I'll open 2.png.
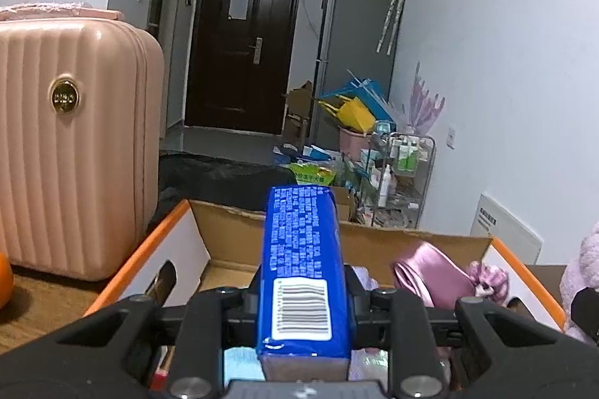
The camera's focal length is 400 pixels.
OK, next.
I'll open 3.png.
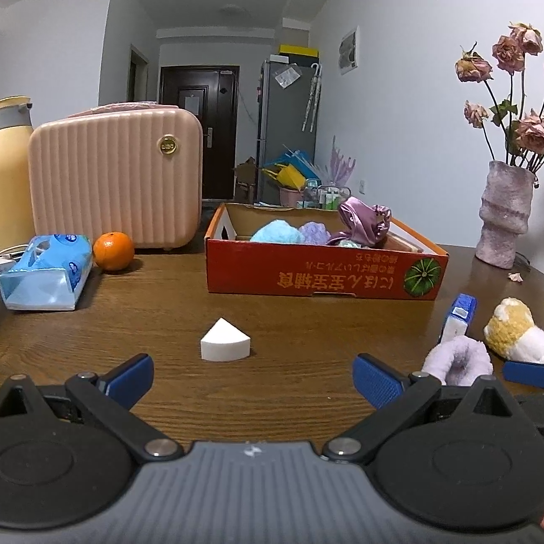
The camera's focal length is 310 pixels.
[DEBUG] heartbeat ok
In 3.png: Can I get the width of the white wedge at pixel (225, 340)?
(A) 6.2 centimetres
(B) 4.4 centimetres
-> B
